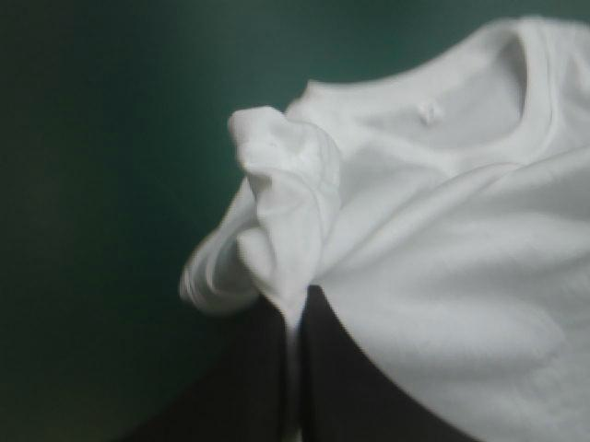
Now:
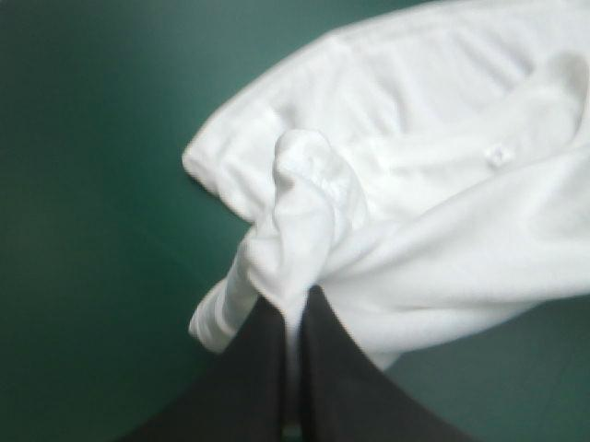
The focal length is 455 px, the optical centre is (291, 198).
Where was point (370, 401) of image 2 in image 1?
on the gripper
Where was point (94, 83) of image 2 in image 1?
[146, 61]
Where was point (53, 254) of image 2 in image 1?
[87, 213]
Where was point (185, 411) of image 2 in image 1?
on the gripper
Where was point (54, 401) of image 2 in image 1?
[69, 345]
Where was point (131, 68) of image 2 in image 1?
[182, 53]
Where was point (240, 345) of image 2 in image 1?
on the gripper
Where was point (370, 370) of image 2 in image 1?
on the gripper
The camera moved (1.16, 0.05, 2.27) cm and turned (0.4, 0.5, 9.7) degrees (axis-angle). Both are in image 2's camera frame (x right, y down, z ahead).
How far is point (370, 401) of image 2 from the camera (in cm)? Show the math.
Match in image 1: it moves with the camera, so can't triangulate
Depth ≈ 6.8 cm
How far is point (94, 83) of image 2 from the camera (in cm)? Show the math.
Match in image 1: (146, 61)
Lens distortion: small
With the camera's turn undone = (146, 61) rotated by (-0.4, -0.5, -9.7) degrees = (121, 91)
Parallax in x = 121 - 94 = 27 px
Pixels from centre = 121 - 291 = -170 px
Depth = (focal length × move right - pixels from centre × move ahead) / parallax = (455 × 1.16 - (-170) × 2.27) / 27 = (527.8 - (-385.9)) / 27 = 913.7 / 27 = 33.8 cm
